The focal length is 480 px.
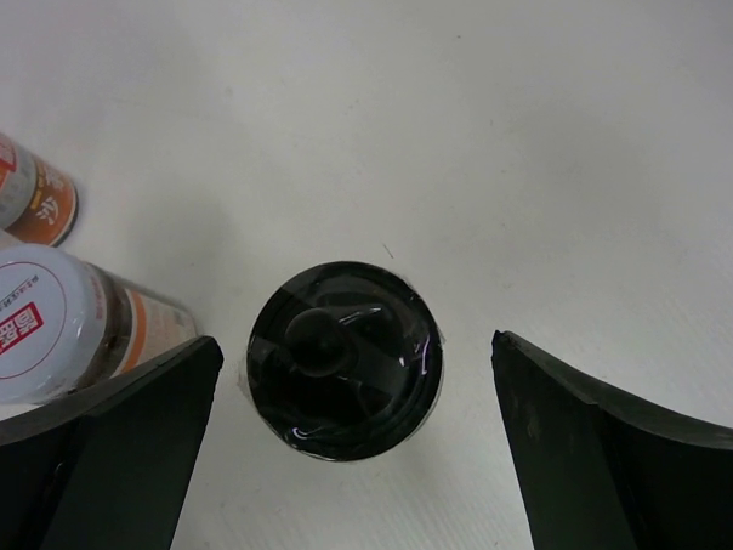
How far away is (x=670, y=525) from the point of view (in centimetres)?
6.1

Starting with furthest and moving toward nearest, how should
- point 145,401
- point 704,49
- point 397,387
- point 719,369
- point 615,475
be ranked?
point 704,49 → point 719,369 → point 397,387 → point 145,401 → point 615,475

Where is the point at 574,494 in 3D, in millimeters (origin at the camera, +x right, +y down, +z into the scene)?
(39, 42, 89)

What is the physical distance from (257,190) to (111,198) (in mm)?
94

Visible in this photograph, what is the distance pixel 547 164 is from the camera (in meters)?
0.27

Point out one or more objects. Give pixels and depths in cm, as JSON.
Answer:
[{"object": "upright black-capped jar", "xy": [345, 358], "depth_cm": 13.5}]

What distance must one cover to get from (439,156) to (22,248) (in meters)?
0.21

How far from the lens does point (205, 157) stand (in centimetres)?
29.7

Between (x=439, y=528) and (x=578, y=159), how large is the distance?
21.0 cm

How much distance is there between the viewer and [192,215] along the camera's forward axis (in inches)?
11.32

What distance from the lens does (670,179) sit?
0.856 feet

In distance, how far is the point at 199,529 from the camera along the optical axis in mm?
240

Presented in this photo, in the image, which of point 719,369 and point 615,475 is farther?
point 719,369

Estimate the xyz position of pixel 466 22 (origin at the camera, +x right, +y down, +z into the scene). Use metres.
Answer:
(0.063, -0.160, 0.303)

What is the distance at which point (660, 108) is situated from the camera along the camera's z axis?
0.27 meters

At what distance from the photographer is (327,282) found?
0.15m

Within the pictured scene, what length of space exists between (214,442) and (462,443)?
0.13m

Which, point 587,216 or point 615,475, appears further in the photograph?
point 587,216
